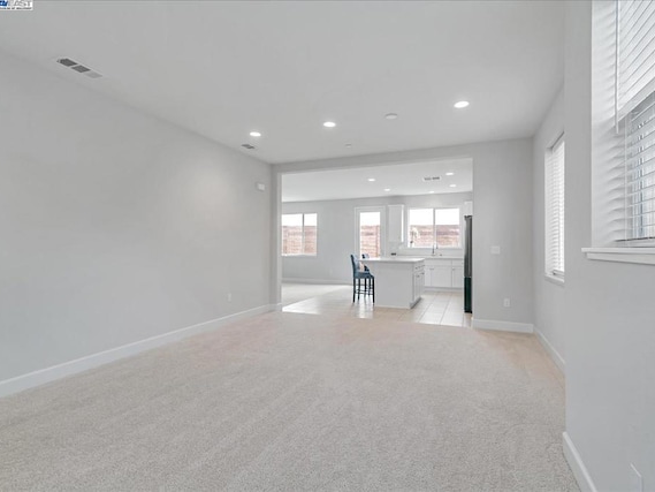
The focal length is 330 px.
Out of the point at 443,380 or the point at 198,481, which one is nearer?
the point at 198,481

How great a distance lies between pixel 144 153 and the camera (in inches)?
149

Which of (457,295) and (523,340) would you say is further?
(457,295)

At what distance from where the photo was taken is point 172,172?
13.5ft

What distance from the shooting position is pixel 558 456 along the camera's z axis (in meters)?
1.74

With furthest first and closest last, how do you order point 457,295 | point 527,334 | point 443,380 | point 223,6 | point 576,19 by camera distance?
point 457,295, point 527,334, point 443,380, point 223,6, point 576,19

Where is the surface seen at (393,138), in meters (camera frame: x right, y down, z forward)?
(0.90, -1.46, 4.49)

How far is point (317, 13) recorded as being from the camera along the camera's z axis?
2.10m

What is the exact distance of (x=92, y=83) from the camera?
3132mm

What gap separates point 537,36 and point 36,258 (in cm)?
420

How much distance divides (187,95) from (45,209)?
1589 mm

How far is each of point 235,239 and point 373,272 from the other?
2732 mm

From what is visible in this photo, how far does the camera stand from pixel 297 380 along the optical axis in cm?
283

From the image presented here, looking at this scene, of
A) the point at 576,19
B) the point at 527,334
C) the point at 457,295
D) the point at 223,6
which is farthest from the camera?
the point at 457,295

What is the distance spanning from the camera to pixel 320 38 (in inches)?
92.9

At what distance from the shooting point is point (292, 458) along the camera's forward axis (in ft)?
5.89

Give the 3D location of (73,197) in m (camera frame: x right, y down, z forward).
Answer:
(-2.29, -0.44, 3.12)

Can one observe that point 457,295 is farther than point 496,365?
Yes

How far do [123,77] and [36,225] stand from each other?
145 centimetres

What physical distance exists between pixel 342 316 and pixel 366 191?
4444 mm

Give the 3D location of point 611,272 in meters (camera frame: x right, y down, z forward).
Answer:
(1.09, 0.10, 1.23)

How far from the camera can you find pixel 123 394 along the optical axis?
104 inches

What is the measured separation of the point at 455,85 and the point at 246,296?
4141 millimetres
